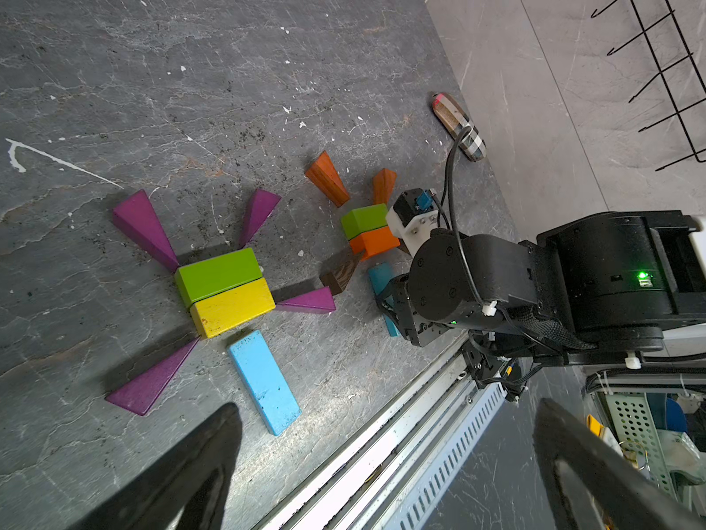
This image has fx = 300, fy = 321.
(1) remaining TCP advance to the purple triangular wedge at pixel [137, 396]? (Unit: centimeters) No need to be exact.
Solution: ~8 centimeters
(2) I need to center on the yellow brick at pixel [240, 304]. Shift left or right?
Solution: Left
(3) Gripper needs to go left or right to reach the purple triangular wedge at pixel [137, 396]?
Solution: Left
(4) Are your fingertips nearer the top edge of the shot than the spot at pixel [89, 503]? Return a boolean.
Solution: True
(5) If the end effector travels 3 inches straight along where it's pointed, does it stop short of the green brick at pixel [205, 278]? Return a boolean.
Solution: True
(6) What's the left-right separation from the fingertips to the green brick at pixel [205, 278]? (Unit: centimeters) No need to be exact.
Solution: 15 centimeters to the left
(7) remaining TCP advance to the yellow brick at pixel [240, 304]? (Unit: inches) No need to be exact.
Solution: ~6 inches
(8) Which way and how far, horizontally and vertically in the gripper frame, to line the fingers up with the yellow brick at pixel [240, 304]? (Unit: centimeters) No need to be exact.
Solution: 13 centimeters to the left, 7 centimeters down
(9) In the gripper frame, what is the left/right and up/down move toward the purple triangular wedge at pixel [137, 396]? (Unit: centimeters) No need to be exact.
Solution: 17 centimeters to the left, 8 centimeters down
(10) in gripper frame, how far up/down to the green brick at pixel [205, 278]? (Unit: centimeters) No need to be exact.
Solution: 4 centimeters down
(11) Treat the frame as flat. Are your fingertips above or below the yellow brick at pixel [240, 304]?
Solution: Below
